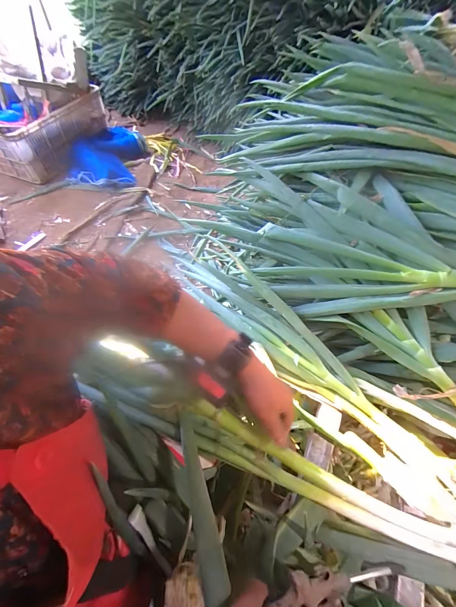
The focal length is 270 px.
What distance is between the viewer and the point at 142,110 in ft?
5.261

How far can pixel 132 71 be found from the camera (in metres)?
1.455

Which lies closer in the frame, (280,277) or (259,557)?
(259,557)

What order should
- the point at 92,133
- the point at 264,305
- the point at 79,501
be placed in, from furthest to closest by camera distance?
the point at 92,133 → the point at 264,305 → the point at 79,501

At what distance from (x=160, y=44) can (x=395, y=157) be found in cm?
144.1

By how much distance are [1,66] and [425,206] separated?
1.625 meters

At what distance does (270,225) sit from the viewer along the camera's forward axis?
0.558m

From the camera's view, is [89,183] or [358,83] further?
[89,183]

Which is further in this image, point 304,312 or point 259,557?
point 304,312

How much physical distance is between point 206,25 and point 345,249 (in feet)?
4.460

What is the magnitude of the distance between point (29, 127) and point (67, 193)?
0.269 metres

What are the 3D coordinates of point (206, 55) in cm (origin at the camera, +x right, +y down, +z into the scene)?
(-10.2, -116.6, 125.9)

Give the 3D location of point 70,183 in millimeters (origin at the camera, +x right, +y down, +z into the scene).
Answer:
(-749, -569, 1276)

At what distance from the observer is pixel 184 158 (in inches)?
61.77

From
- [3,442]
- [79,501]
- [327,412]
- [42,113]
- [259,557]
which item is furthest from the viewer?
[42,113]

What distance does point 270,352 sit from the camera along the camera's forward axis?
56.6cm

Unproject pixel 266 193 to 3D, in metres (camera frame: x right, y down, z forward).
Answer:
(0.085, -0.246, 0.599)

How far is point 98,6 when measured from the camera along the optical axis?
129.9 centimetres

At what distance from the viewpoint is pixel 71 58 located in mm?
1206

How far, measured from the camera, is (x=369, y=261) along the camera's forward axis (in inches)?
19.49

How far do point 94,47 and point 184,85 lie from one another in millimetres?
551

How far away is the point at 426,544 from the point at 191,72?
1802 millimetres

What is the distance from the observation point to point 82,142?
125.6 cm
